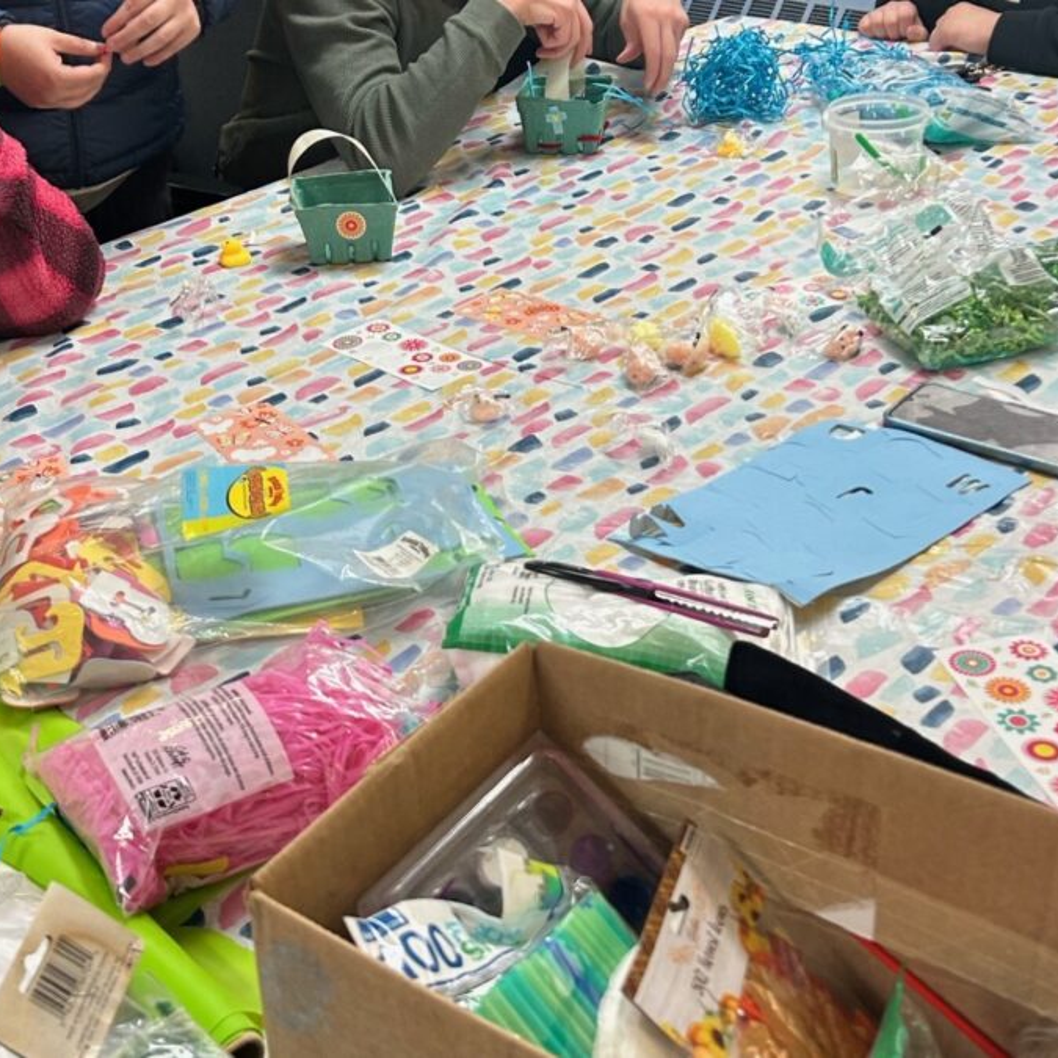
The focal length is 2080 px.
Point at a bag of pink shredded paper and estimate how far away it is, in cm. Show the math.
Pixel: (224, 768)
Edges: (82, 837), (397, 688)
Size in the image = sqrt((397 - 82)**2 + (837 - 688)**2) = 348 px
Actual size ~ 17.1 cm
Depth = focal length * actual size / size in the image = 2080 * 17.1 / 348 = 102.2 cm
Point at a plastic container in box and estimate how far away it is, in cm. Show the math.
Pixel: (536, 829)
Edges: (362, 894), (660, 840)
Size in the image = sqrt((660 - 362)**2 + (894 - 840)**2) = 303 px
Actual size ~ 12.8 cm
Depth = focal length * actual size / size in the image = 2080 * 12.8 / 303 = 87.9 cm
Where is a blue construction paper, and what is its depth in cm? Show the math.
Pixel: (823, 508)
Edges: (616, 543), (1024, 474)
Size in the image = sqrt((1024 - 616)**2 + (543 - 474)**2) = 414 px
Actual size ~ 25.0 cm
Depth = focal length * actual size / size in the image = 2080 * 25.0 / 414 = 125.6 cm
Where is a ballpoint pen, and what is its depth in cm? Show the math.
Pixel: (665, 597)
Edges: (525, 565), (776, 626)
Size in the image = sqrt((776 - 525)**2 + (626 - 565)**2) = 258 px
Actual size ~ 13.9 cm
Depth = focal length * actual size / size in the image = 2080 * 13.9 / 258 = 112.1 cm
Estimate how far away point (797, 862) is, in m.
0.845
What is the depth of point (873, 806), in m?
0.819
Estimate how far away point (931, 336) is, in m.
1.430
